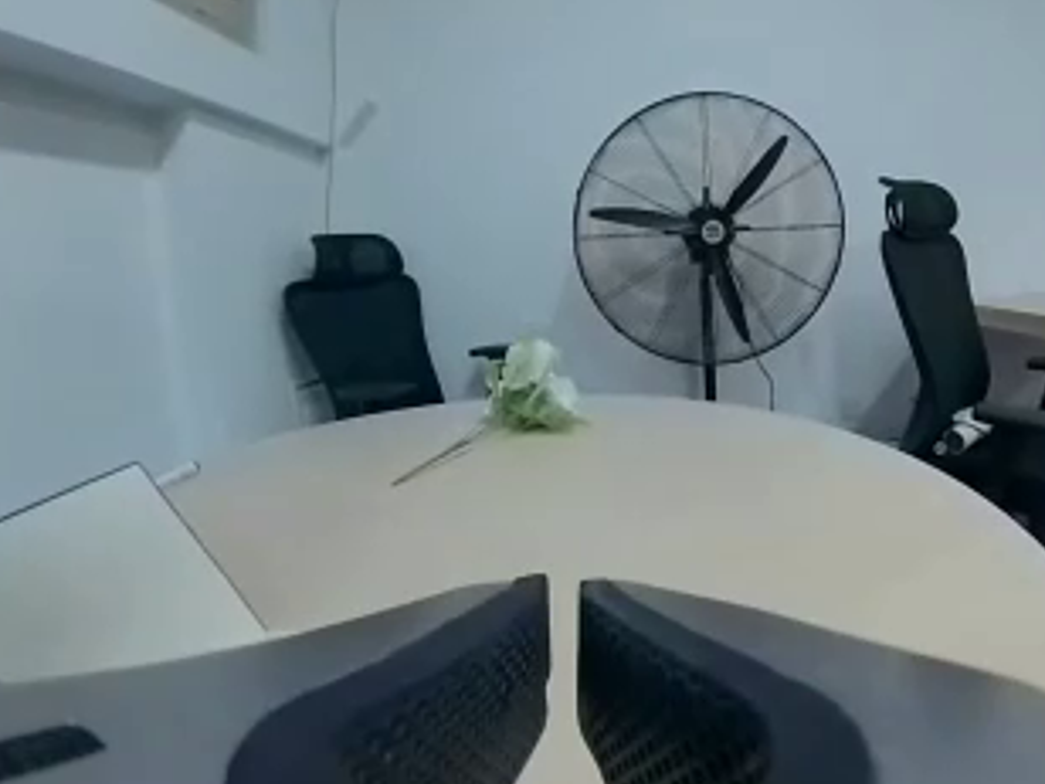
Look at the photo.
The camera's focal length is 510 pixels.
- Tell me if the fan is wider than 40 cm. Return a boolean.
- True
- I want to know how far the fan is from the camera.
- The camera is 145 cm from the fan.
